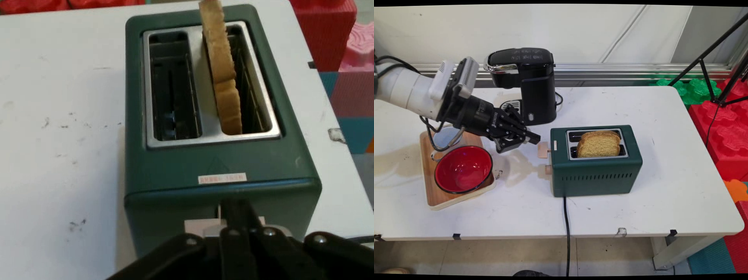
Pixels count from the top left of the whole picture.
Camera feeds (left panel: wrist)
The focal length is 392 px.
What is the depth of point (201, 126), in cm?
26.9
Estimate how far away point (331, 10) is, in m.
0.767
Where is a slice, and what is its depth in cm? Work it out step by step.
Position in the image: (221, 68)
Edge pixels: (210, 68), (233, 63)
Size in pixels = √((233 - 210)² + (68 - 63)²) = 24 px
Actual size ≈ 1.5 cm
Depth = focal length · actual size / size in pixels = 392 · 1.5 / 24 = 24.5 cm
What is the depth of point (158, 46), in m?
0.337
